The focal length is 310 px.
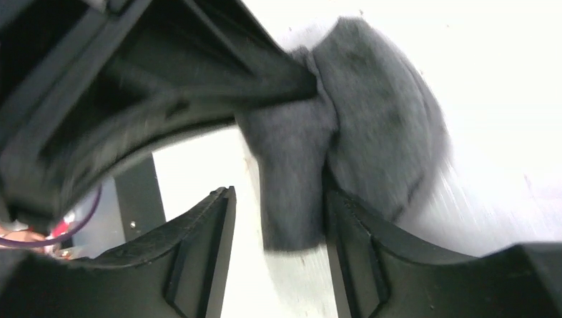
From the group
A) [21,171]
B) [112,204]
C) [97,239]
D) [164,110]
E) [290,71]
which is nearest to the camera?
[21,171]

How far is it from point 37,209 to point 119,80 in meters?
0.039

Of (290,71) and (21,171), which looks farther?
(290,71)

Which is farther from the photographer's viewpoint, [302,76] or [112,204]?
[112,204]

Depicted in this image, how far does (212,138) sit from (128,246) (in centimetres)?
16.3

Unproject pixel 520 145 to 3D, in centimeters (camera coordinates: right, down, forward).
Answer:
(7.8, -0.4, 9.8)

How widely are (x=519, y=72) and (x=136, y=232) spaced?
38.5 cm

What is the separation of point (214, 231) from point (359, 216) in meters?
0.048

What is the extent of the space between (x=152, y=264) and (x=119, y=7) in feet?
0.233

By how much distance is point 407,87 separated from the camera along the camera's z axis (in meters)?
0.118

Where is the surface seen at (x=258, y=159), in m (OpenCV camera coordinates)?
(-0.010, 0.000, 0.142)

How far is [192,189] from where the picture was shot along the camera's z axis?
266 millimetres

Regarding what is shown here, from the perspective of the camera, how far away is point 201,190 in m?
0.253

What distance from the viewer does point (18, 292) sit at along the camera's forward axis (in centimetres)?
3.3

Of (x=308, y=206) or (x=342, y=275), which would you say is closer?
(x=342, y=275)

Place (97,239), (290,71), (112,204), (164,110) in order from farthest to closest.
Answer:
(97,239) → (112,204) → (290,71) → (164,110)

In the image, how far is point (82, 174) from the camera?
0.078m

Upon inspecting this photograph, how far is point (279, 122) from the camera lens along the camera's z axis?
13.3 cm

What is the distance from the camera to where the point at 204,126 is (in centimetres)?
13.0

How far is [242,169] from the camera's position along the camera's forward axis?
21.1 cm

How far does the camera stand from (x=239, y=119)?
5.38 inches

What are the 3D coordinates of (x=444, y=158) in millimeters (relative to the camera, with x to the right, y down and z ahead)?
(62, 0, 116)

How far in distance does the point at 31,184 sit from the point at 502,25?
139mm
